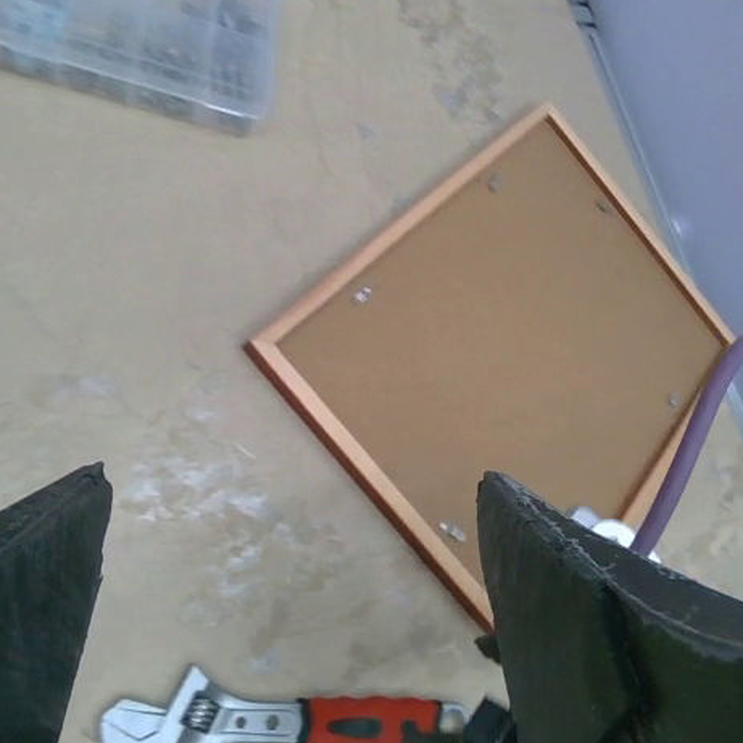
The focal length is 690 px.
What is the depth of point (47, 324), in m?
0.455
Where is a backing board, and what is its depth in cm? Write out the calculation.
Location: (503, 347)
Edge pixels: (393, 222), (636, 520)
Size in pixels = √((636 - 393)² + (520 - 222)²) = 385 px
Actual size ≈ 34.1 cm
Distance from the camera = focal length × actual size / size in pixels = 690 × 34.1 / 385 = 61.1 cm
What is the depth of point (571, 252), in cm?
67.4
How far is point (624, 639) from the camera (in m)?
0.078
